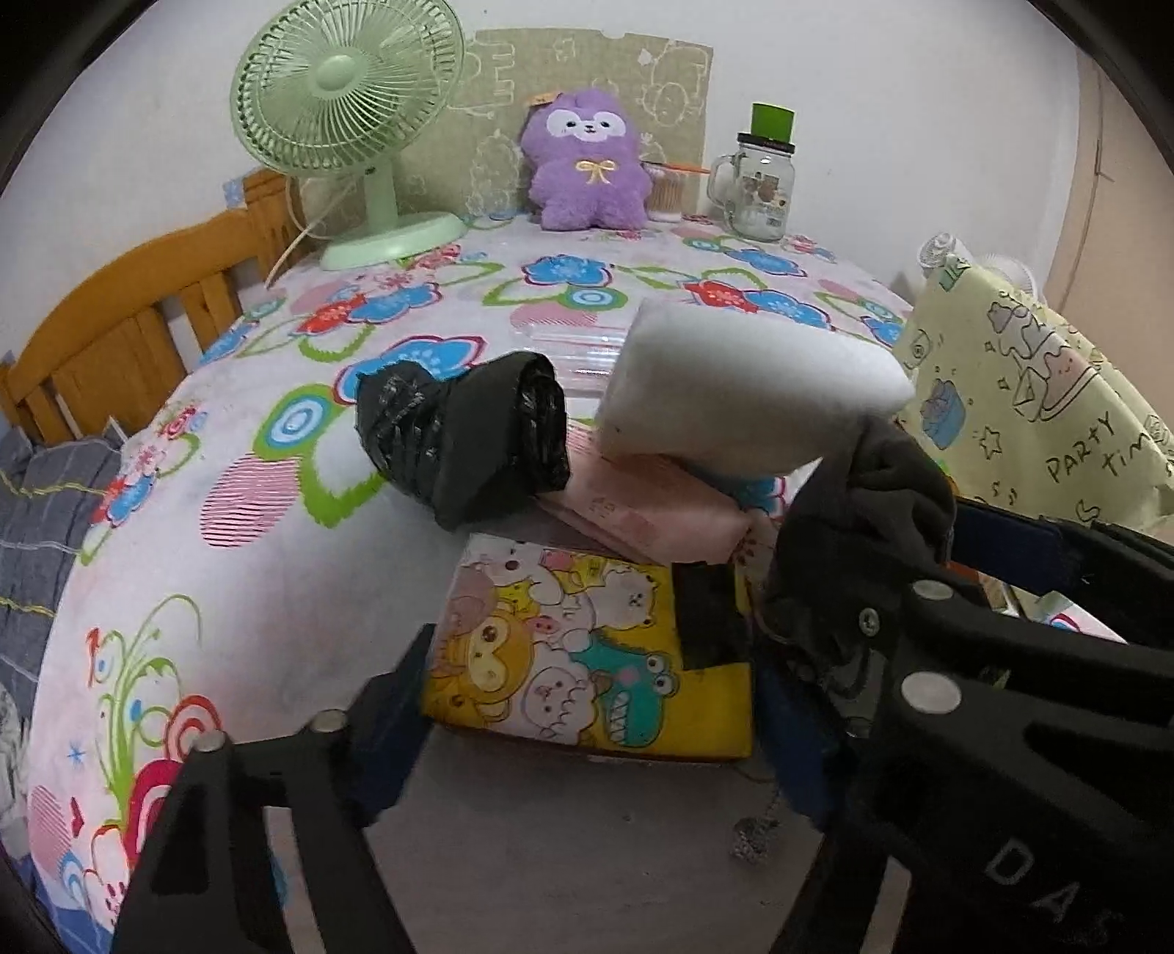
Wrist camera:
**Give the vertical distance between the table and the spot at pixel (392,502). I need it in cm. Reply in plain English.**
Its height is 0.0 centimetres.

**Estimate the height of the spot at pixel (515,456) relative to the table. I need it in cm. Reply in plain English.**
Its height is 3.8 centimetres.

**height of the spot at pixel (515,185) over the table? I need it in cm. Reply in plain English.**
Its height is 3.8 centimetres.

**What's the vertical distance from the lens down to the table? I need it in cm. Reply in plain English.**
It's 11.7 centimetres up.

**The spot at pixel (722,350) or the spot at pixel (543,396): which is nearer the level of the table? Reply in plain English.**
It's the spot at pixel (543,396).

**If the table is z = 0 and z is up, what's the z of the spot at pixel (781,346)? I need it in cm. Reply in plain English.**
Its height is 8.0 centimetres.

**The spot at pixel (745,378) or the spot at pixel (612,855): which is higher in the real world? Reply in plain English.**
The spot at pixel (745,378) is higher.

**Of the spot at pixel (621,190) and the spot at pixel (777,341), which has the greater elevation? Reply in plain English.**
It's the spot at pixel (777,341).

